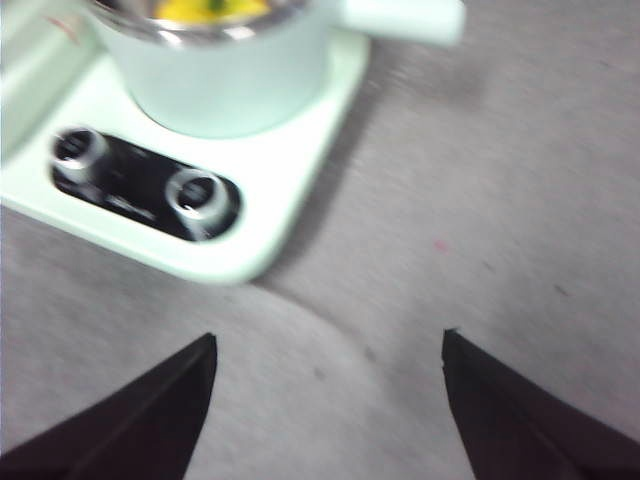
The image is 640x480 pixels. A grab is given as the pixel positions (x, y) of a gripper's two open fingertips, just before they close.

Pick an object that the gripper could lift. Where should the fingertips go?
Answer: [[149, 216], [257, 196]]

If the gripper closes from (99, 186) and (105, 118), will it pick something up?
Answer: No

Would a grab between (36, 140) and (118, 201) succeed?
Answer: Yes

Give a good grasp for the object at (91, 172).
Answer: [[82, 122], [95, 203]]

